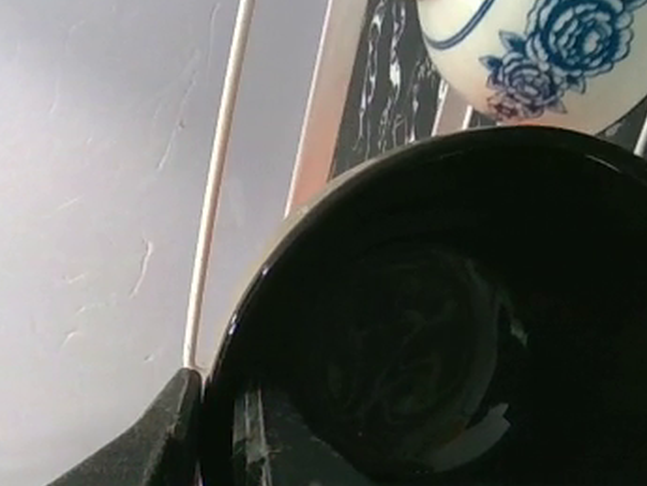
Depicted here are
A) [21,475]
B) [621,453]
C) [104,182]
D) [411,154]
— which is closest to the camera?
[411,154]

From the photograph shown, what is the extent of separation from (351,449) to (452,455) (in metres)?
0.029

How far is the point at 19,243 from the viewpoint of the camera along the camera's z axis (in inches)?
27.18

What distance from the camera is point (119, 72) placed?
676mm

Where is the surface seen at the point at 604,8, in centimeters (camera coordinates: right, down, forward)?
(6.8, -5.7, 18.9)

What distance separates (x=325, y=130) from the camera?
292 millimetres

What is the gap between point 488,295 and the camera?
0.193 m

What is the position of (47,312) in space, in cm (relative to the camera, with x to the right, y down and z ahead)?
(-27.5, 6.9, 71.2)

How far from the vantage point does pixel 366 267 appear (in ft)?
0.597

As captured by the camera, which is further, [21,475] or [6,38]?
[21,475]

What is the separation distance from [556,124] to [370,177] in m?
0.099

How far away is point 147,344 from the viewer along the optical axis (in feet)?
2.439

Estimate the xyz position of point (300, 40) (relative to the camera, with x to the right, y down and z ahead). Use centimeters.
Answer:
(-2.2, -18.9, 70.7)

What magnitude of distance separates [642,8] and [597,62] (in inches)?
0.64

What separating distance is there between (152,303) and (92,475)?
667 mm

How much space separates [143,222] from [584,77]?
0.567 metres

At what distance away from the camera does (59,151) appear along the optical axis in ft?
2.230

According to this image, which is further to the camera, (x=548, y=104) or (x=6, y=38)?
(x=6, y=38)

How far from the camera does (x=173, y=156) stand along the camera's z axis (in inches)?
27.78

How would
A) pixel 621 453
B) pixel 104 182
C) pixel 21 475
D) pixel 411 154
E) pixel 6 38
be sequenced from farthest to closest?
1. pixel 21 475
2. pixel 104 182
3. pixel 6 38
4. pixel 621 453
5. pixel 411 154

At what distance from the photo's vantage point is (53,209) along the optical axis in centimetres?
69.1

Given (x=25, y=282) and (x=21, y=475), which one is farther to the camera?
(x=21, y=475)

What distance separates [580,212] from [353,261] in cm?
5.2
